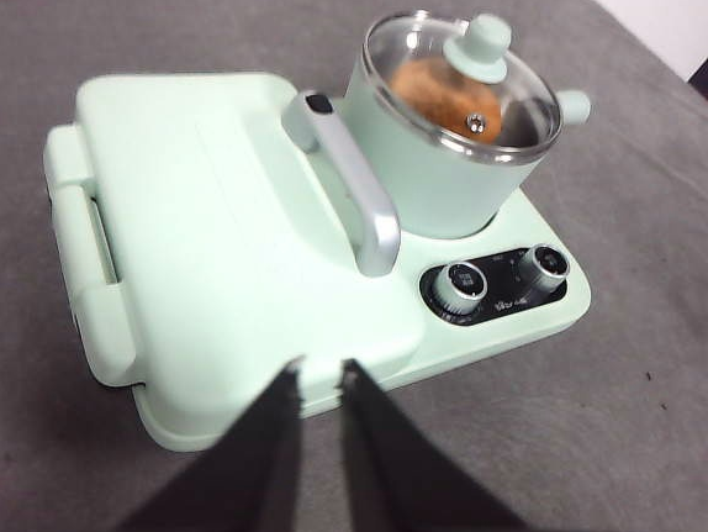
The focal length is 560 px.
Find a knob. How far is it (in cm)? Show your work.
Pixel: (459, 283)
Edge pixels: (439, 274), (479, 301)
Span in the image = √((479 - 439)² + (301 - 274)²) = 48 px
True span ≈ 3.2 cm
Distance from the camera = focal length × true span / span in the image = 560 × 3.2 / 48 = 37.3 cm
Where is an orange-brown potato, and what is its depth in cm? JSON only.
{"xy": [443, 101], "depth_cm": 40.1}
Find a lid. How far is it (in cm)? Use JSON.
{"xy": [452, 77], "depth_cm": 40.2}
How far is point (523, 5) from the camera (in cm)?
88.8
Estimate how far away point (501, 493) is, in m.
0.38
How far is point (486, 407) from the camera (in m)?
0.41
